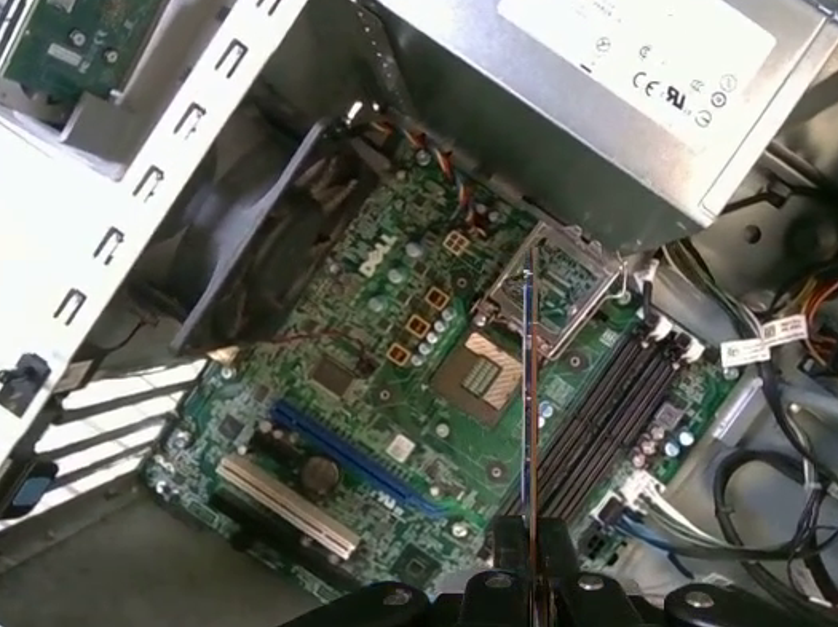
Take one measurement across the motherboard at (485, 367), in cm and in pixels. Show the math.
Physical size: about 24.5 cm
Edges: (302, 583), (588, 247)
Size in the image = sqrt((588 - 302)^2 + (583 - 247)^2) = 441 px
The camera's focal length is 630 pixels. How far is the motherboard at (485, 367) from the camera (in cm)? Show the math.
Distance = focal length * physical size / size in the image = 630 * 24.5 / 441 = 35.0 cm
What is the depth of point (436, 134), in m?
0.337
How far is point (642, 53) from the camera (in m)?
0.197
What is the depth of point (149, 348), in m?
0.260
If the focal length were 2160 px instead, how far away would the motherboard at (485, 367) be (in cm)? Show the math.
Distance = focal length * physical size / size in the image = 2160 * 24.5 / 441 = 120.0 cm
